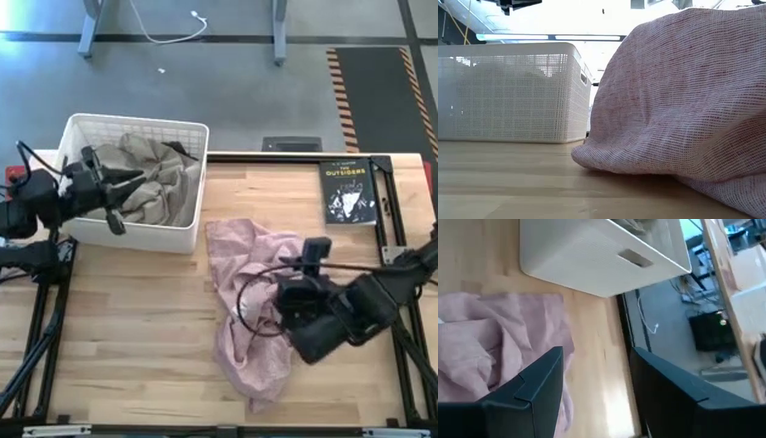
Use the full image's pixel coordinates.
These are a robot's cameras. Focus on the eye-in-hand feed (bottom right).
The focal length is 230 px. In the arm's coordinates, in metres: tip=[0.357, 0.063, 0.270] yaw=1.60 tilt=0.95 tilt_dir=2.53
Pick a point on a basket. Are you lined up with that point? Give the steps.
Basket: at (587, 240)
Where the gripper would land if it went straight down: (477, 379)
Gap right in the picture ≈ 0.107 m
Gap up in the picture ≈ 0.198 m
Picture right, in the arm's axes = (cos(yaw), sin(yaw)) = (cos(1.60), sin(1.60)) = (-0.029, 1.000)
Picture up, in the arm's axes = (-sin(yaw), cos(yaw)) = (-1.000, -0.029)
Move = gap right × picture right + gap up × picture up = 0.107 × (-0.029, 1.000) + 0.198 × (-1.000, -0.029) = (-0.201, 0.101) m
New position = tip + move = (0.357, 0.063) + (-0.201, 0.101) = (0.156, 0.164) m
Distance to move = √((-0.201)² + 0.101²) = 0.225 m
Lined up (within 0.02 m)? 0.225 ≥ 0.02, so no
